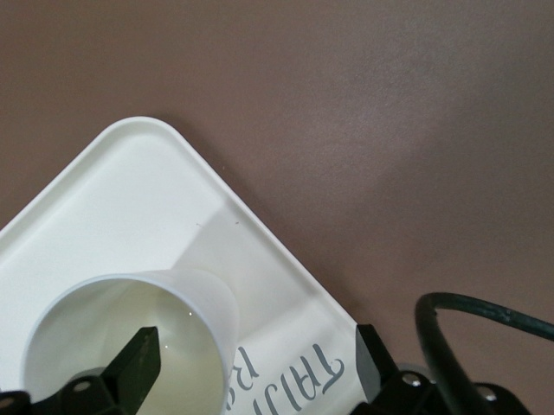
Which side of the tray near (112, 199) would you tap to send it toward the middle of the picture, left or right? left
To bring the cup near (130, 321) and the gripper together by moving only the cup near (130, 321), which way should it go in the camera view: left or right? right
